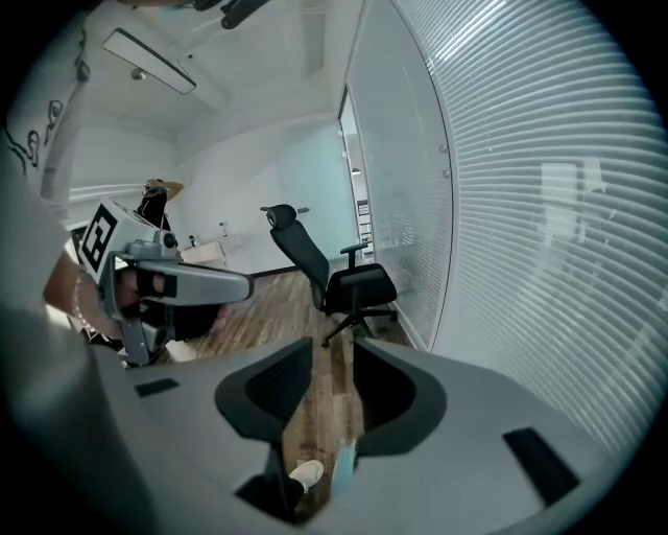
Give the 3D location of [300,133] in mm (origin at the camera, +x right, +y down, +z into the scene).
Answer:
(-550, -2071, 2050)

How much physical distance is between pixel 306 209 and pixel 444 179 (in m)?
2.193

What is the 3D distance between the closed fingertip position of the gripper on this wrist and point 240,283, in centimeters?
9.0

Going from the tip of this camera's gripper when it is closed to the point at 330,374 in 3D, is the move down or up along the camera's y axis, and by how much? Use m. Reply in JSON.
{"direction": "down", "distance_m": 0.730}

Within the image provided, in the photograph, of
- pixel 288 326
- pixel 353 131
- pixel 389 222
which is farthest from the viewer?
pixel 353 131

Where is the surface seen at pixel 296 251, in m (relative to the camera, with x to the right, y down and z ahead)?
(-0.235, -0.073, 0.960)

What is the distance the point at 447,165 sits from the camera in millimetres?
476

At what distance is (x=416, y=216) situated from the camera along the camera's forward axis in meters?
0.810

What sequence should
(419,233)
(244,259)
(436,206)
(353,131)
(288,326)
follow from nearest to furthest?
(436,206), (419,233), (288,326), (353,131), (244,259)

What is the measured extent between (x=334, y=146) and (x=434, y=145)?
218.4cm

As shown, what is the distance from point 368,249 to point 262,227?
1.955 m

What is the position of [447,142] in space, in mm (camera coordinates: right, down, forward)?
(431, -460, 432)

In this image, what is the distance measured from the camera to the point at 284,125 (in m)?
1.987

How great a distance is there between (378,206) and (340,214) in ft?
4.056

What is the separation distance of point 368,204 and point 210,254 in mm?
2354

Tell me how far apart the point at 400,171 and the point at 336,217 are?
1744mm

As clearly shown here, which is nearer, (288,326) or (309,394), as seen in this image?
(309,394)

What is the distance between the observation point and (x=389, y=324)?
1295 mm

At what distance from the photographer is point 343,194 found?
2.432 meters

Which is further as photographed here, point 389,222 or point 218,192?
point 218,192

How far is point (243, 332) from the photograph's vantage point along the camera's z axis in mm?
1459

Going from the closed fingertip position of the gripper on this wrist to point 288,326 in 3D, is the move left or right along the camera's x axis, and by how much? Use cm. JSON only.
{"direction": "left", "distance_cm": 46.5}

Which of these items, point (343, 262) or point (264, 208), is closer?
point (264, 208)

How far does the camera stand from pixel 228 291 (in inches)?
4.87

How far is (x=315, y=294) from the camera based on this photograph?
1024mm

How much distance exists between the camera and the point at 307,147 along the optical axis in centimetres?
214.2

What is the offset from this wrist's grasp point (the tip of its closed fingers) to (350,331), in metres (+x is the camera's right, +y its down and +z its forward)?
(0.146, 0.560, 1.214)
